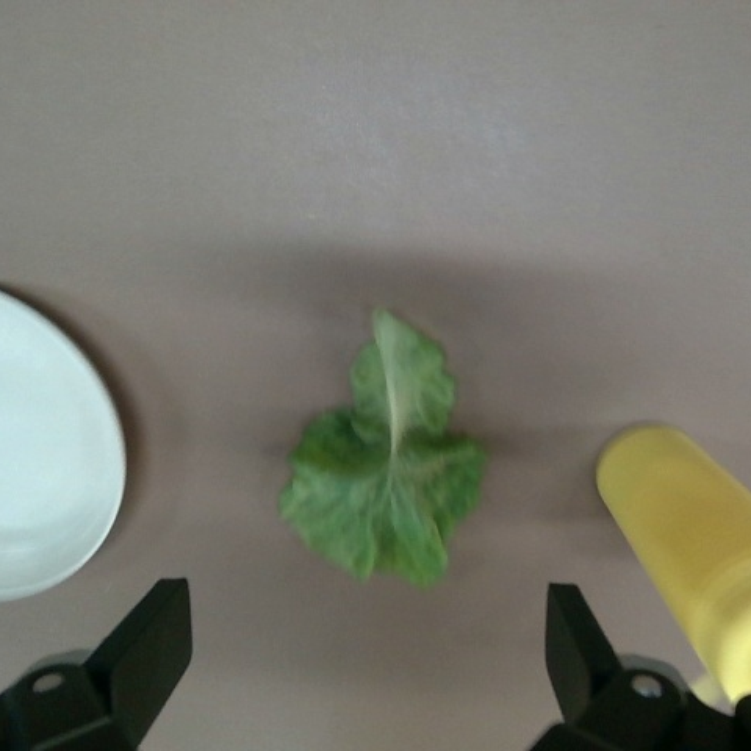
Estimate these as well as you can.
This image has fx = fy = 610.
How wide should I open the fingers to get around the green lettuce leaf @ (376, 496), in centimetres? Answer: 10.8
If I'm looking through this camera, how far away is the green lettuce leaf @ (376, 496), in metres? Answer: 0.360
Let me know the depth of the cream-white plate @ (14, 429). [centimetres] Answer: 35.8
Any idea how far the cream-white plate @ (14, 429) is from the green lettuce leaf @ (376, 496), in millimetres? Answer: 219
